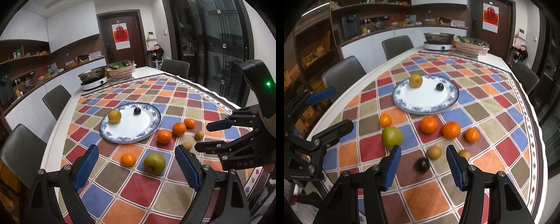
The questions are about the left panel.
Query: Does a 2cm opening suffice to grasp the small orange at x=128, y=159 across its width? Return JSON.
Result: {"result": false}
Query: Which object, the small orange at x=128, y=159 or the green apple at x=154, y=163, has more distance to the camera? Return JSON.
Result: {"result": "small orange"}
